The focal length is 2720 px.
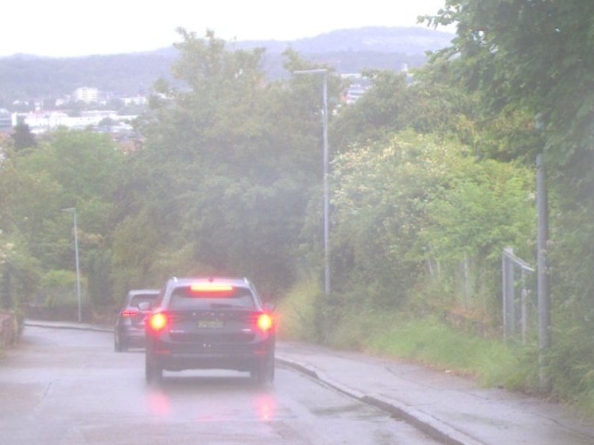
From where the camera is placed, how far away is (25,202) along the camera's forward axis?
36966 millimetres

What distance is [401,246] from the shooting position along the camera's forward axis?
5418 centimetres

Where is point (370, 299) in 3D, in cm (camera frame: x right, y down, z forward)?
(157, 161, 5780)

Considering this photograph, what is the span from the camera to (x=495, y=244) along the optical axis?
128 feet

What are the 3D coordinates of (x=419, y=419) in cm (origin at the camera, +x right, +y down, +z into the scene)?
(117, 188, 2616)

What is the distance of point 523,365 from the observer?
31635mm

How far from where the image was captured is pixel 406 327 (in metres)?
48.5

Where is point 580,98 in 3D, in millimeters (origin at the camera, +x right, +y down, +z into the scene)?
(2566, -1117, 24598)

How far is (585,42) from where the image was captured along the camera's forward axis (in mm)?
24008

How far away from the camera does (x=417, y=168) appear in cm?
5103

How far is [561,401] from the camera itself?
25761 mm

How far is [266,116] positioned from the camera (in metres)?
79.3
